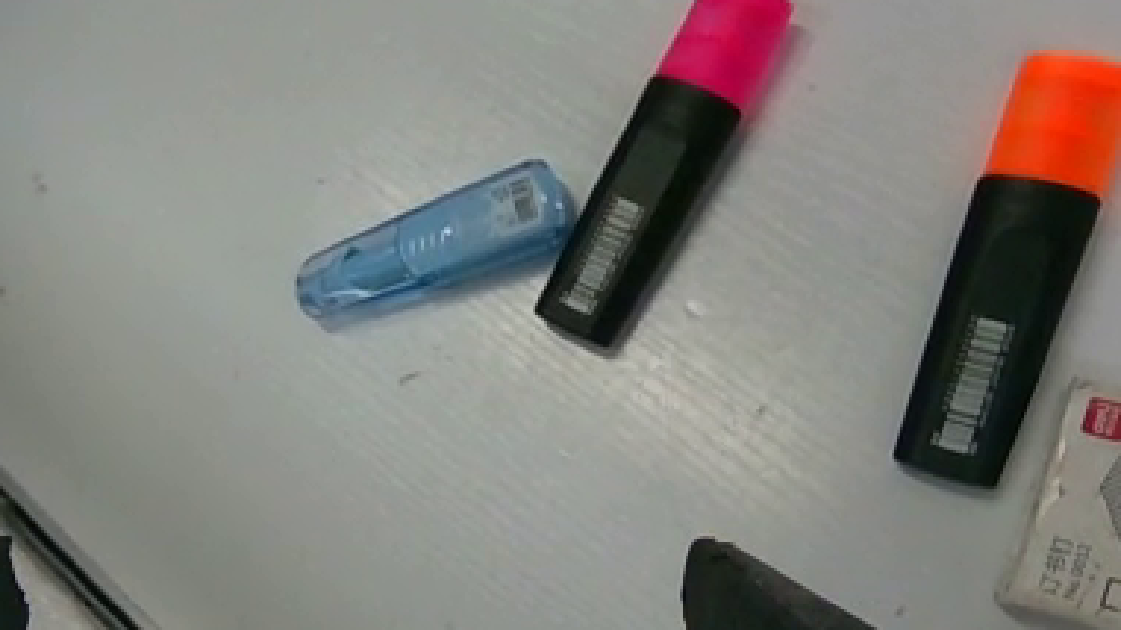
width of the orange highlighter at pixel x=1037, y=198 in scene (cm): 2.6
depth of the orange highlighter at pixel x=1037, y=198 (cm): 26.9
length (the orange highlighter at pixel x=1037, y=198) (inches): 4.2
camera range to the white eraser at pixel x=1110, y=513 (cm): 24.9
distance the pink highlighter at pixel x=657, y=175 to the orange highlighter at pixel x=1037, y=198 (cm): 9.0
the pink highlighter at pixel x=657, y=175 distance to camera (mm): 307
